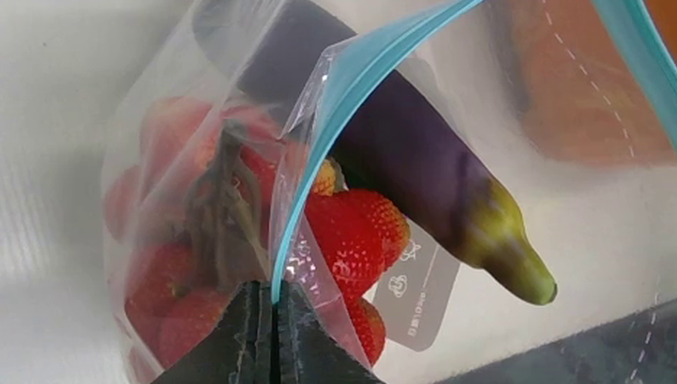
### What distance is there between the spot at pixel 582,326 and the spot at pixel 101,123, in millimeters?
391 mm

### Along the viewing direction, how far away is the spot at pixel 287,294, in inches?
5.0 in

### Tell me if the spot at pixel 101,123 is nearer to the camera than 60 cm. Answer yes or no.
yes

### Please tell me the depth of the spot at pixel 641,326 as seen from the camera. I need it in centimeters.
53.8 cm

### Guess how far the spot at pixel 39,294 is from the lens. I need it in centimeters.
30.0 cm

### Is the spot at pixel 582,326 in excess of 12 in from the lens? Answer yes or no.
yes

